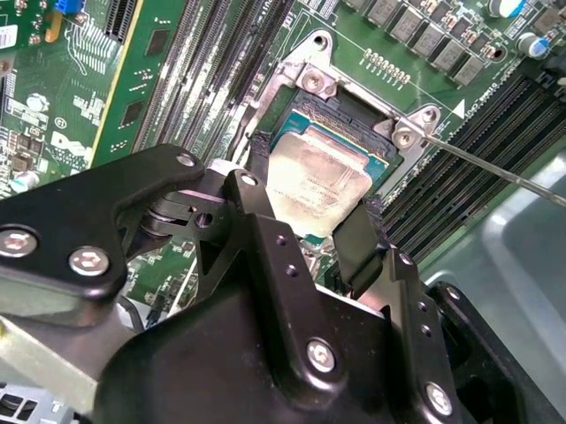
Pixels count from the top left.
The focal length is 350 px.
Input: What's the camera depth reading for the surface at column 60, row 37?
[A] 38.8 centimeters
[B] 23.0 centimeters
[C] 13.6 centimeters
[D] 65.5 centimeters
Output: C
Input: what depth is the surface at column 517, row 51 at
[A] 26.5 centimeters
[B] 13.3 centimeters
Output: B
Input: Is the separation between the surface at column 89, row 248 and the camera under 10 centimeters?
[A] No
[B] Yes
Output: B
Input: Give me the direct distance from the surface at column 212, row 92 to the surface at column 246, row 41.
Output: 2.5 centimeters.
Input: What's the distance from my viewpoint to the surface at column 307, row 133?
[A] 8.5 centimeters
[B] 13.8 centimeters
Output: B
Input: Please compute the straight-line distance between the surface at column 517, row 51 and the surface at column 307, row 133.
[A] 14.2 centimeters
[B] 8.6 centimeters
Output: B
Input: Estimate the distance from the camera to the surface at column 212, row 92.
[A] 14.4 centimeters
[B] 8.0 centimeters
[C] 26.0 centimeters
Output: A
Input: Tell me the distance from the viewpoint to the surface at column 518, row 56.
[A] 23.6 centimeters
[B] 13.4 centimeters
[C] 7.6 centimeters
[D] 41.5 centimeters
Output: B
